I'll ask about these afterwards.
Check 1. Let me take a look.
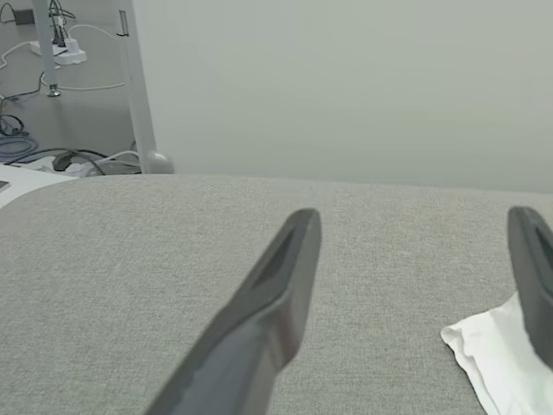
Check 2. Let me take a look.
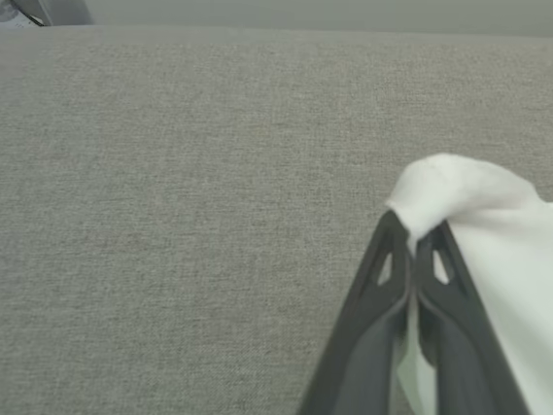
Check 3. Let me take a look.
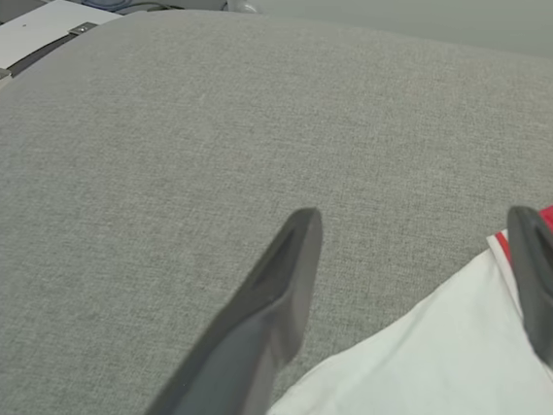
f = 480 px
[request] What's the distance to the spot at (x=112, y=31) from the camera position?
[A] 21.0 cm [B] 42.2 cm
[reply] B
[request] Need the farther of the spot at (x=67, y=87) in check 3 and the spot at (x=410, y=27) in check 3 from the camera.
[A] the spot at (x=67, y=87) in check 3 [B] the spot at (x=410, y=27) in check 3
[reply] B
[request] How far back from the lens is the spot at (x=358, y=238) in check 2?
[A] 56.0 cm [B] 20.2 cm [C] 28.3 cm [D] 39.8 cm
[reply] B
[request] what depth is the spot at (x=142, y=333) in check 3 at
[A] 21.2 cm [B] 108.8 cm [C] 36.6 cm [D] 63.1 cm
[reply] A
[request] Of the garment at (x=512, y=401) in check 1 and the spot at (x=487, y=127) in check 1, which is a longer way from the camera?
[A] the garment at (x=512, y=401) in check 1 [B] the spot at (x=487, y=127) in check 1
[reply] B
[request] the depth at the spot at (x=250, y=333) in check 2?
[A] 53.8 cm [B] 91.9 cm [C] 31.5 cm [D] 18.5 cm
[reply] D
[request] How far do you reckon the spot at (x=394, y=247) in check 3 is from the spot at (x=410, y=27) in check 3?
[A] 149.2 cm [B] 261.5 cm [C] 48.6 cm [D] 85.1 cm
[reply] C
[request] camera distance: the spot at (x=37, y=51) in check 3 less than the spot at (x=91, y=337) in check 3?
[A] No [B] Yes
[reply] A
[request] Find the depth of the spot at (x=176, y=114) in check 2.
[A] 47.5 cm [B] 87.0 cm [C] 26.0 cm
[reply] C
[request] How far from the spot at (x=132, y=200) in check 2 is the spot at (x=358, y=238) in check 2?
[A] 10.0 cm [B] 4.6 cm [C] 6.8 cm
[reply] A
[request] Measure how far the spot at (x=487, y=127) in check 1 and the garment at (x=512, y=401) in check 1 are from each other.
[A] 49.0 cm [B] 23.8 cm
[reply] A
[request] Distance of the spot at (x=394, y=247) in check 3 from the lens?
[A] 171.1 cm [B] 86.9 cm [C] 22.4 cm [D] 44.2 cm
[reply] C
